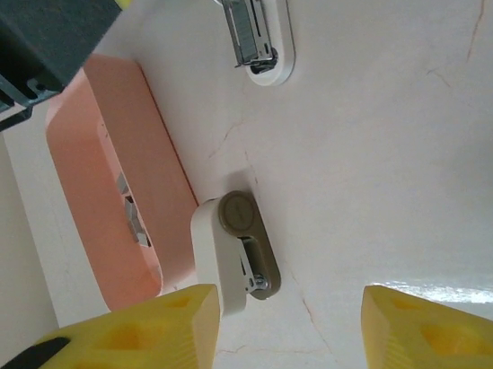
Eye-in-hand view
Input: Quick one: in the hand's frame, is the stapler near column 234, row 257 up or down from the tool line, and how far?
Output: down by 5.3 cm
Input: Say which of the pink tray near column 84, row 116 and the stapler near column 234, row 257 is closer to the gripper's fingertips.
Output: the stapler
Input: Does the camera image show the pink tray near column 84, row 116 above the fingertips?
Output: yes
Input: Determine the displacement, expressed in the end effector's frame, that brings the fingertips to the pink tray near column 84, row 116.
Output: left by 18.5 cm, down by 2.3 cm and forward by 23.6 cm
